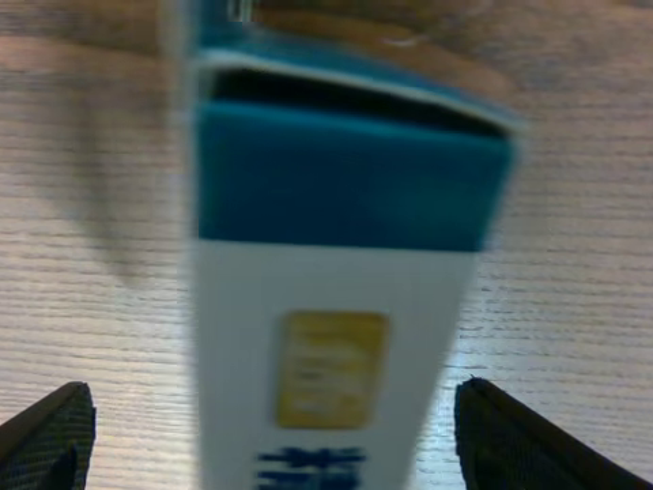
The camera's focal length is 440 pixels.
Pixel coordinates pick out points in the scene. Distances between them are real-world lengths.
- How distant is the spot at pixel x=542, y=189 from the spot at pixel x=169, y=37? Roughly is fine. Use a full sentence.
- distance from the spot at pixel x=169, y=37 to the spot at pixel x=542, y=189 is roughly 10 cm
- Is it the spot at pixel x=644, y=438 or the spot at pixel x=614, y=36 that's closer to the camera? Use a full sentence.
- Comparing how far the spot at pixel x=644, y=438 and the spot at pixel x=614, y=36 are from the camera, the nearer is the spot at pixel x=614, y=36.
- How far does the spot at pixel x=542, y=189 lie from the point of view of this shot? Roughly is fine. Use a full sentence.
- In this image, the depth of the spot at pixel x=542, y=189 is roughly 11 cm.
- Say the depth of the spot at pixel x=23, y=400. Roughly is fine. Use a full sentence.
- The spot at pixel x=23, y=400 has a depth from the camera of 14 cm.
